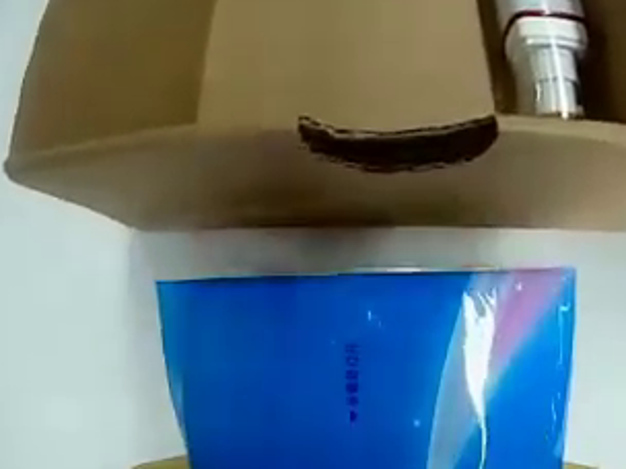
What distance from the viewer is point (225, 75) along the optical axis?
162 mm

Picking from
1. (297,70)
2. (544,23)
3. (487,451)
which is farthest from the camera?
(297,70)

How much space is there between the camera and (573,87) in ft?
0.38

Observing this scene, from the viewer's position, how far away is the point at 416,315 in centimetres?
6.8

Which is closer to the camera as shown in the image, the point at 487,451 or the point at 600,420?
the point at 487,451

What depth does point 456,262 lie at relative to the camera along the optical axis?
14.1 cm

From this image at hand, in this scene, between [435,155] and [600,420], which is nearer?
[435,155]

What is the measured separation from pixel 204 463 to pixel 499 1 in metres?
0.17

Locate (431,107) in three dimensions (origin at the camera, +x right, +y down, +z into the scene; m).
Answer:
(0.041, -0.046, 0.147)

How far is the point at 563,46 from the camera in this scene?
0.12 meters

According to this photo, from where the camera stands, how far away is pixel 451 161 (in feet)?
0.22

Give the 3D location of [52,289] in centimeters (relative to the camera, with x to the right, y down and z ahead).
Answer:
(-11.8, 2.2, 16.9)

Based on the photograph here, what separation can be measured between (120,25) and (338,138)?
85 millimetres

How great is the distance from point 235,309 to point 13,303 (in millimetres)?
168

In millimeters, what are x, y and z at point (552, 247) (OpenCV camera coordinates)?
(83, 4, 136)

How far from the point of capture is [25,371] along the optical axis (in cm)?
16.8

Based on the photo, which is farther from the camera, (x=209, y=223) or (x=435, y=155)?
(x=209, y=223)

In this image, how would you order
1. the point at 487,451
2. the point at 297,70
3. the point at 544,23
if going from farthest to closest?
the point at 297,70, the point at 544,23, the point at 487,451

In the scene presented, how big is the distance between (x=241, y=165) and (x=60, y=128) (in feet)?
0.16

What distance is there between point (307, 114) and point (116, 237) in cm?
9.1

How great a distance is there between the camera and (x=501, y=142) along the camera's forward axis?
0.06 meters

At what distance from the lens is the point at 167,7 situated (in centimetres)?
13.2

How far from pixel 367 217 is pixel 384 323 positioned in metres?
0.06
